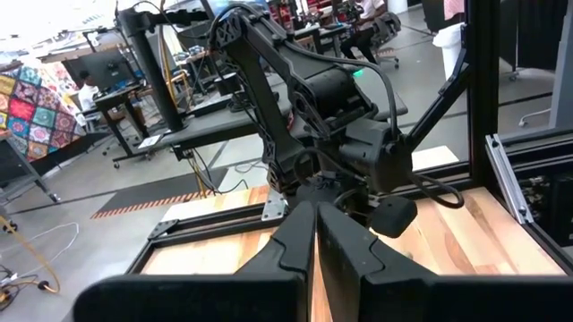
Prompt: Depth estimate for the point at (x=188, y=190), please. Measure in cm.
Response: 284.9 cm

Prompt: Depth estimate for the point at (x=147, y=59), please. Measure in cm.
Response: 90.9 cm

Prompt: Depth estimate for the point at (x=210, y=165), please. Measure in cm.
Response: 327.9 cm

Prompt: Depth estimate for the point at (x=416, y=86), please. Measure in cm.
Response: 328.4 cm

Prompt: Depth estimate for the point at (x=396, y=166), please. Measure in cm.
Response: 32.1 cm

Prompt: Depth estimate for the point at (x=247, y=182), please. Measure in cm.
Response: 266.4 cm

